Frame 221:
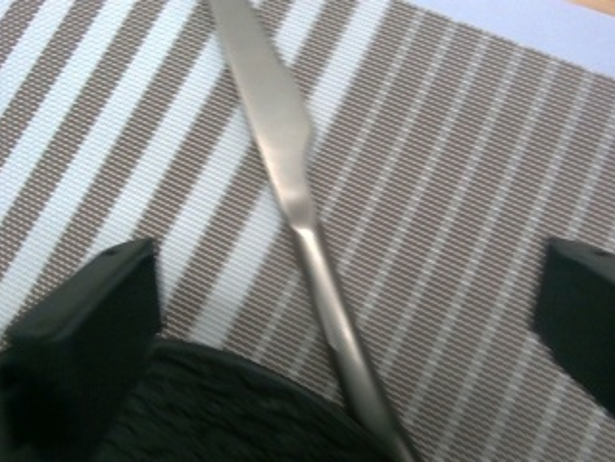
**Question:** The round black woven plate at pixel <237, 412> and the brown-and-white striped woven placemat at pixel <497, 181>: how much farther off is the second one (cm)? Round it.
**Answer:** 3 centimetres.

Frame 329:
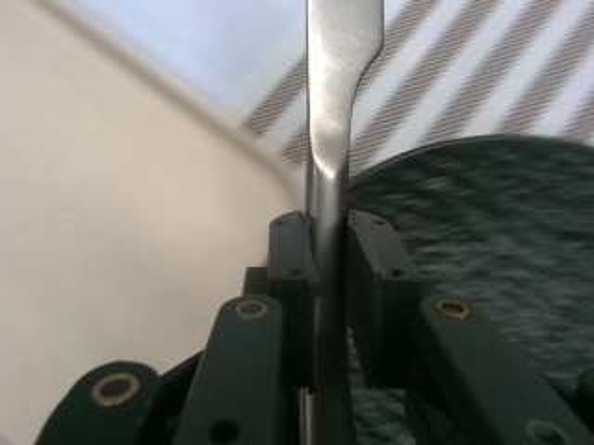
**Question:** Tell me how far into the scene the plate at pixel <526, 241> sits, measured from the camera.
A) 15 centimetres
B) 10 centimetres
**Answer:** A

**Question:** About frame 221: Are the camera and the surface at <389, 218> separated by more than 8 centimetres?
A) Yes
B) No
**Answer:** A

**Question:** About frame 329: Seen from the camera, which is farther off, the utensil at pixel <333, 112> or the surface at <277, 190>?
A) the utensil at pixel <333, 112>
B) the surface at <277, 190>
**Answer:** B

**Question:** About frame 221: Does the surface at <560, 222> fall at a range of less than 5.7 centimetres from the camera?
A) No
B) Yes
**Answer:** A

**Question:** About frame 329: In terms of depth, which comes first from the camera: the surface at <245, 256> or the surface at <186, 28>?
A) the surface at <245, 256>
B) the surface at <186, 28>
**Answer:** A

